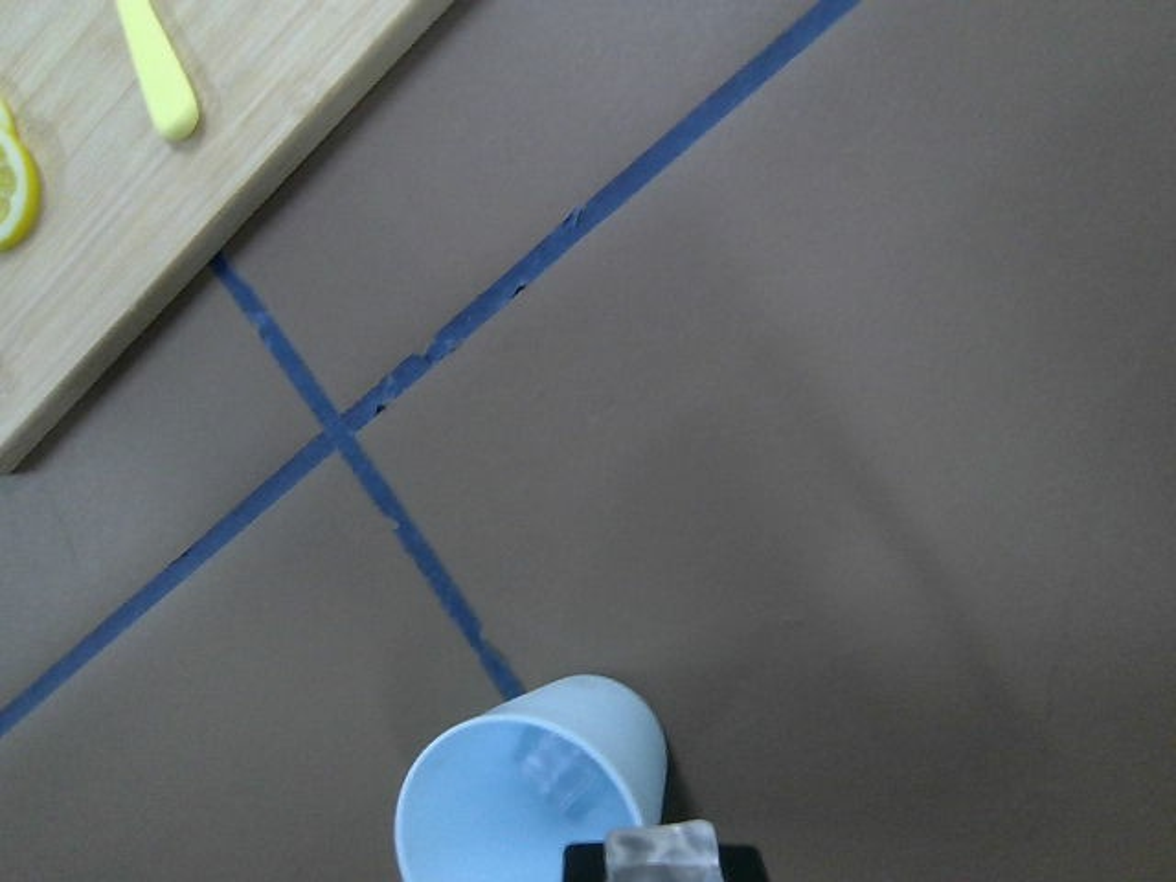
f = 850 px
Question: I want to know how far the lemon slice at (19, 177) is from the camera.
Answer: The lemon slice at (19, 177) sits about 36.9 centimetres away.

